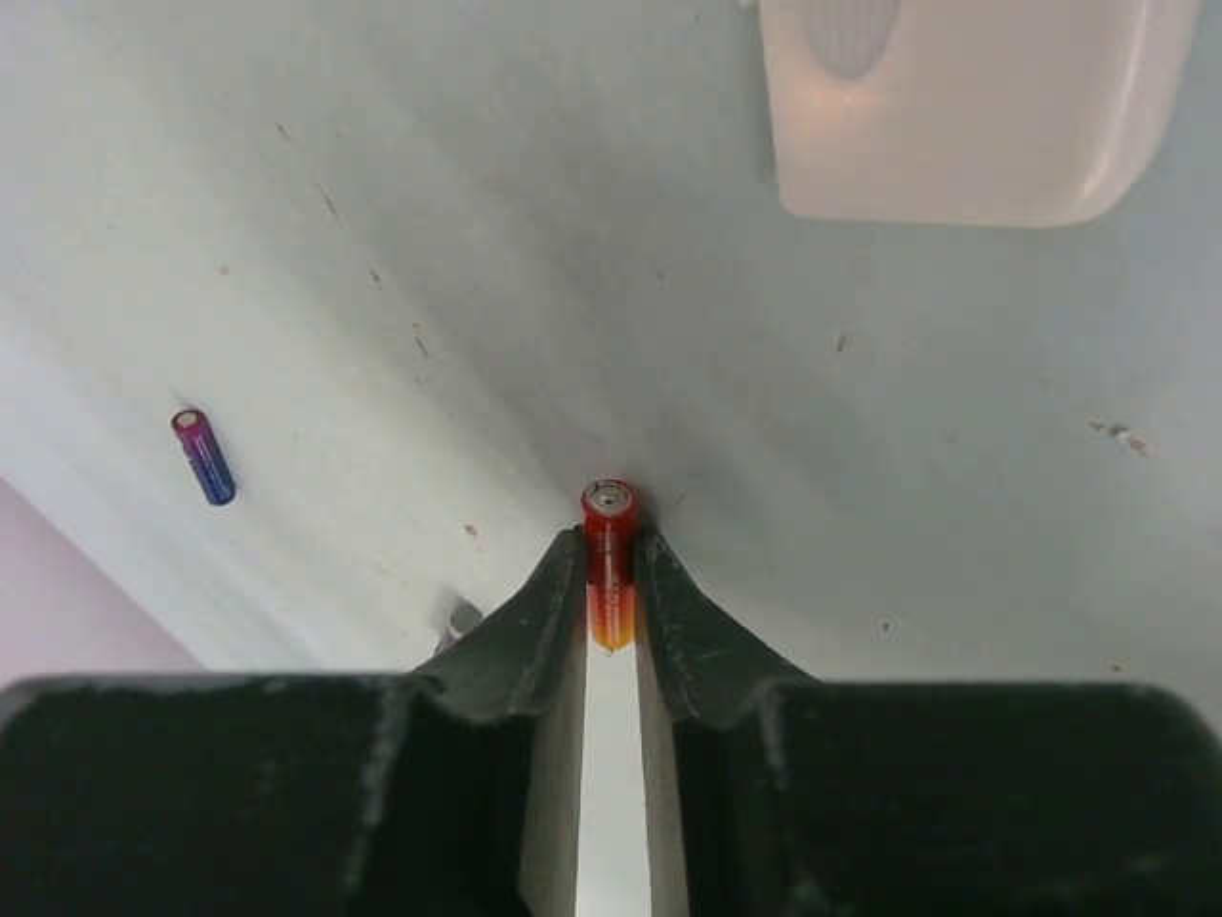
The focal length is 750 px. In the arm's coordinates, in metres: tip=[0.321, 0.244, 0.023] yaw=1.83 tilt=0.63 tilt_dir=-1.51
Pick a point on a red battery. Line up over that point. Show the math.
Red battery: at (608, 501)
Where the gripper would land: (613, 547)
Gap right in the picture ≈ -0.001 m
Gap up in the picture ≈ 0.014 m
Picture right, in the arm's axes = (cos(yaw), sin(yaw)) = (cos(1.83), sin(1.83)) = (-0.256, 0.967)
Picture up, in the arm's axes = (-sin(yaw), cos(yaw)) = (-0.967, -0.256)
Move = gap right × picture right + gap up × picture up = -0.001 × (-0.256, 0.967) + 0.014 × (-0.967, -0.256) = (-0.013, -0.005) m
Target = tip + move = (0.321, 0.244) + (-0.013, -0.005) = (0.308, 0.239) m
Distance to move = √((-0.013)² + (-0.005)²) = 0.014 m
Lined up to begin with (within 0.02 m)? 0.014 < 0.02, so yes
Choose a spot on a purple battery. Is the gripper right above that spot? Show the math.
Purple battery: at (193, 428)
Where the gripper would land: (613, 547)
Gap right in the picture ≈ -0.165 m
Gap up in the picture ≈ -0.045 m (measured parallel to the ground, though from here the point appears above the landing spot)
Picture right, in the arm's axes = (cos(yaw), sin(yaw)) = (cos(1.83), sin(1.83)) = (-0.256, 0.967)
Picture up, in the arm's axes = (-sin(yaw), cos(yaw)) = (-0.967, -0.256)
Move = gap right × picture right + gap up × picture up = -0.165 × (-0.256, 0.967) + (-0.045) × (-0.967, -0.256) = (0.086, -0.148) m
Target = tip + move = (0.321, 0.244) + (0.086, -0.148) = (0.407, 0.096) m
Distance to move = √(0.086² + (-0.148)²) = 0.171 m
Lined up (within 0.02 m)? 0.171 ≥ 0.02, so no
